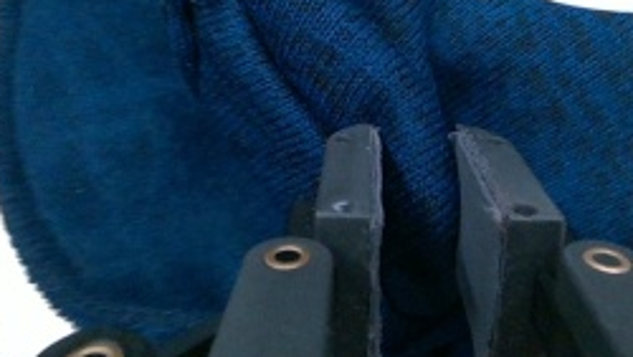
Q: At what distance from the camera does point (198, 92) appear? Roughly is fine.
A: 125 mm.
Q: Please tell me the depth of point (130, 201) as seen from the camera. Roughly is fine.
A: Approximately 126 mm.
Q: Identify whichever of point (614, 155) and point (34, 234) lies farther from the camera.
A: It's point (34, 234).
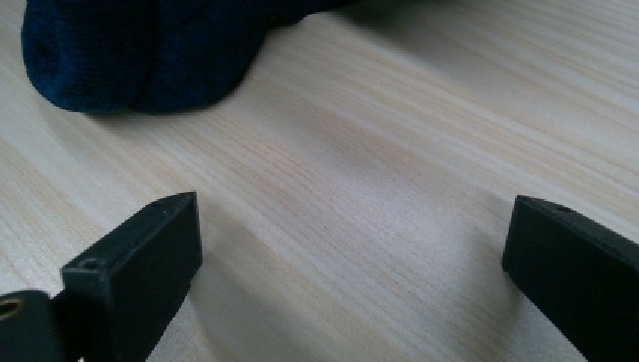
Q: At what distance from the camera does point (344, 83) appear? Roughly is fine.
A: 131 mm.
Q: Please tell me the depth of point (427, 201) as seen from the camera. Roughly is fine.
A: Approximately 109 mm.
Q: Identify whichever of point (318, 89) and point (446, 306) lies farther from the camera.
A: It's point (318, 89).
